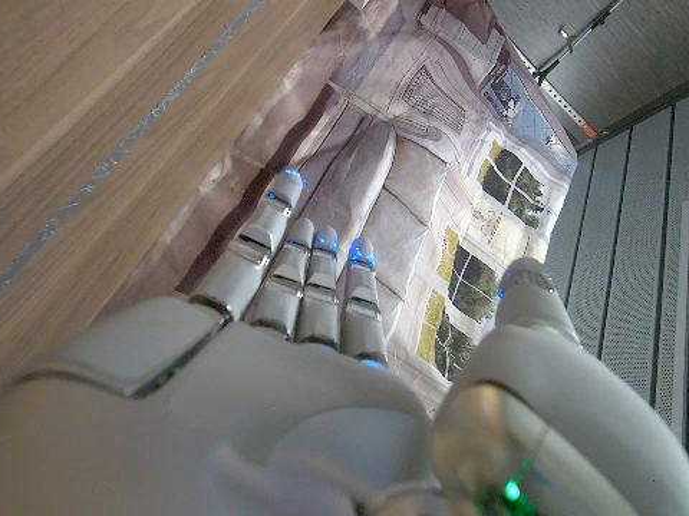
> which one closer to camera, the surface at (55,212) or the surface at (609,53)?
The surface at (55,212) is nearer the lens.
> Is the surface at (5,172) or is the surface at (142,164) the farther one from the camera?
The farther one is the surface at (142,164).
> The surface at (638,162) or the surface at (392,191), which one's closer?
That's the surface at (392,191).
